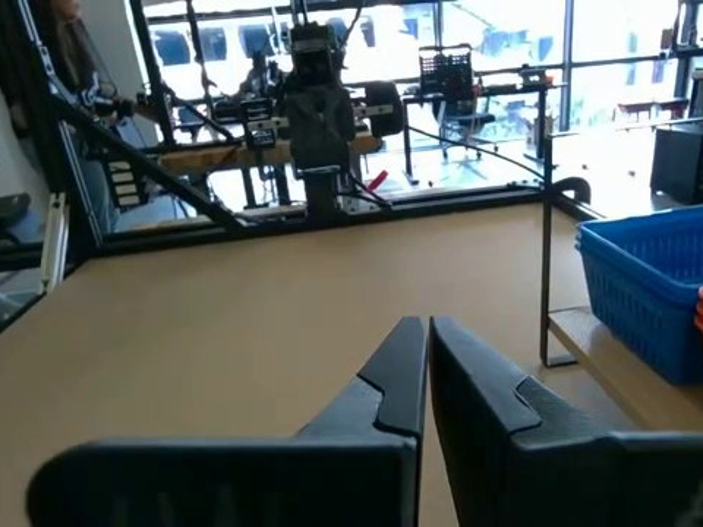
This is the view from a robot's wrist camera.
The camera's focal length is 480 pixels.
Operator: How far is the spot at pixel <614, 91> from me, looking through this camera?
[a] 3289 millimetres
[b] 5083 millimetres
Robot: a
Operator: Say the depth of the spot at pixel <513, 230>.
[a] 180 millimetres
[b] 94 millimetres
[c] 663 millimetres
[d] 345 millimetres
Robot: c
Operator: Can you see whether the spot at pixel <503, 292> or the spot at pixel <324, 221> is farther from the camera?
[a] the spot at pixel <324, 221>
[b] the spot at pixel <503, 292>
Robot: a
